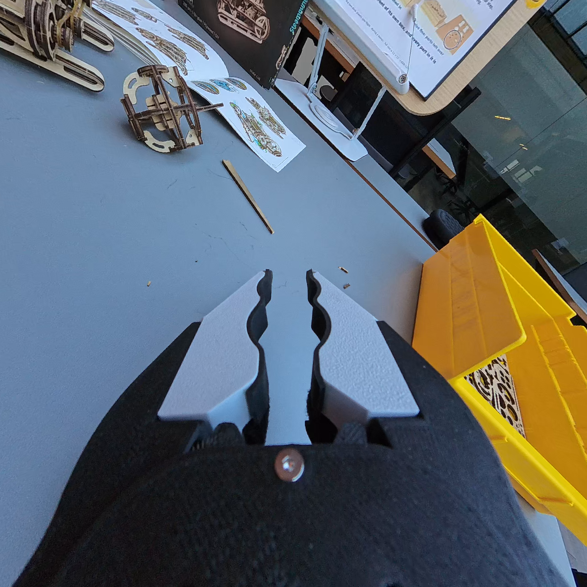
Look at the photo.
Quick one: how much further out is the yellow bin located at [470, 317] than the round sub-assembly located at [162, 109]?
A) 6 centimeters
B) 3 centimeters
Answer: B) 3 centimeters
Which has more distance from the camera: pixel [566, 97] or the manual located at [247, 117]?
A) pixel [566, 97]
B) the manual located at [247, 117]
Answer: A) pixel [566, 97]
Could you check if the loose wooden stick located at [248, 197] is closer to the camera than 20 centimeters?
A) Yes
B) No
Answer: B) No
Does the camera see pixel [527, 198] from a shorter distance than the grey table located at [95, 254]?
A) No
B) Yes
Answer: A) No
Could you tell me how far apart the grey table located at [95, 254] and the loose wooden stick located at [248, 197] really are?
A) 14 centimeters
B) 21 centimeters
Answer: A) 14 centimeters
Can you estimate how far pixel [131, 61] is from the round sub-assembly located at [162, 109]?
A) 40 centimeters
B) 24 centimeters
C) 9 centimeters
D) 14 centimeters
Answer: D) 14 centimeters
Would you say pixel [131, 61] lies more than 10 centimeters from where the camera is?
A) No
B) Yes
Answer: B) Yes
